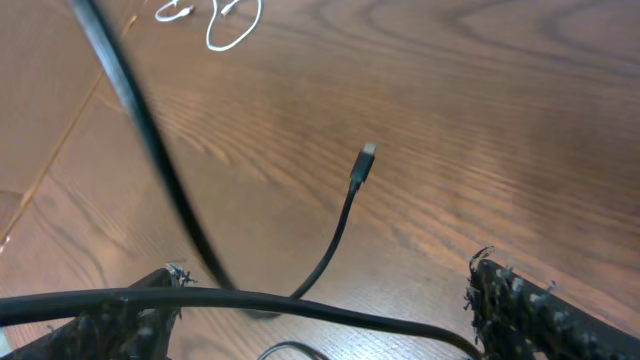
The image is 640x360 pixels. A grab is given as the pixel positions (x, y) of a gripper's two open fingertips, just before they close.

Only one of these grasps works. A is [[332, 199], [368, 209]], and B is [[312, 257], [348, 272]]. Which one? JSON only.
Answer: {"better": "A", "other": "slips"}

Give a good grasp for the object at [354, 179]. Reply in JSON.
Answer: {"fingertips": [[335, 202], [362, 210]]}

